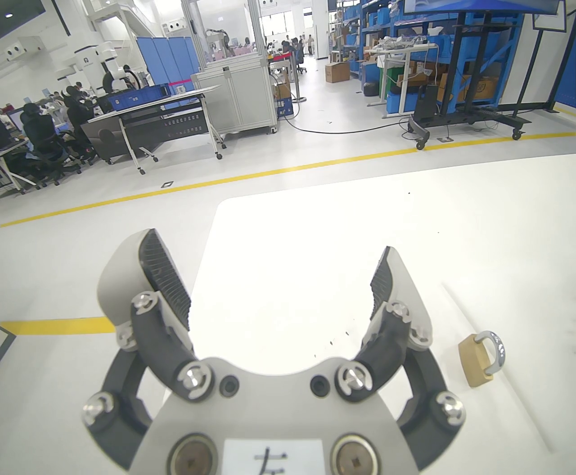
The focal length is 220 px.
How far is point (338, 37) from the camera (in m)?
5.335
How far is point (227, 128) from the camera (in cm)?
284.1
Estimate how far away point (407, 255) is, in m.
0.328
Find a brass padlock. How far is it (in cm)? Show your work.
Position in the image: (477, 366)
Endpoints: (475, 335), (491, 380)
Span in the image = sqrt((491 - 475)**2 + (380 - 335)**2) = 48 px
Real span ~ 4.2 cm
Distance from the camera = focal length * real span / span in the image = 220 * 4.2 / 48 = 19.2 cm
